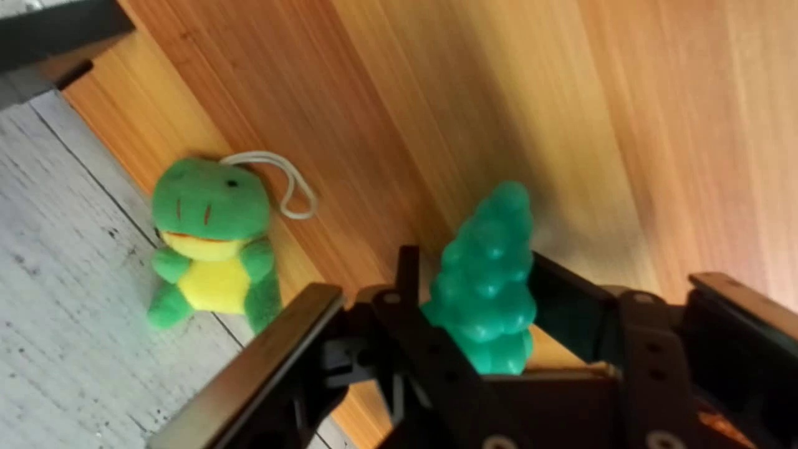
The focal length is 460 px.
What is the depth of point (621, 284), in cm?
16.4
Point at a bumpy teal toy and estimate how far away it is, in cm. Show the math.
Pixel: (492, 299)
Edges: (435, 277), (528, 277)
Size in the image = 528 − 435 = 93 px
Physical size ≈ 2.8 cm
Distance from the camera = focal length × physical size / size in the image = 460 × 2.8 / 93 = 13.8 cm
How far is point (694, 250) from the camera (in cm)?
15.1
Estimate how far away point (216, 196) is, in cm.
15.2
